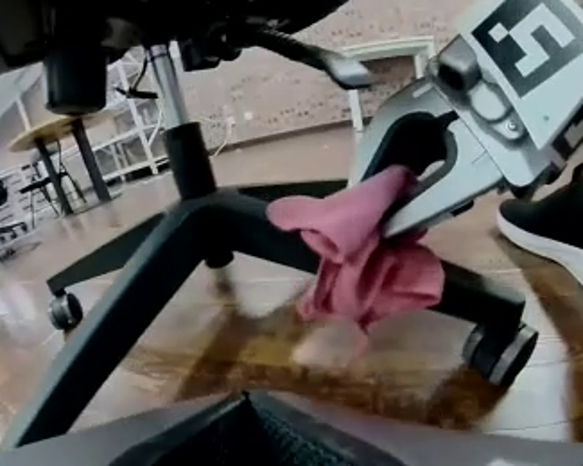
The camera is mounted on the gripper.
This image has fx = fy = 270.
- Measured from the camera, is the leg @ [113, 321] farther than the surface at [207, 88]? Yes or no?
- no
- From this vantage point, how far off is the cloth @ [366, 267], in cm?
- Around 19.0 cm.
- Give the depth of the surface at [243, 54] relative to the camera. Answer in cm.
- Depth: 292.0 cm.
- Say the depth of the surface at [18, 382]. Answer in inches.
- Looks like 9.9 in.
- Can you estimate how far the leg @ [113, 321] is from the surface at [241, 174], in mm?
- The distance is about 1389 mm.
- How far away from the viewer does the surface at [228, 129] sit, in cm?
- The depth is 328.9 cm.
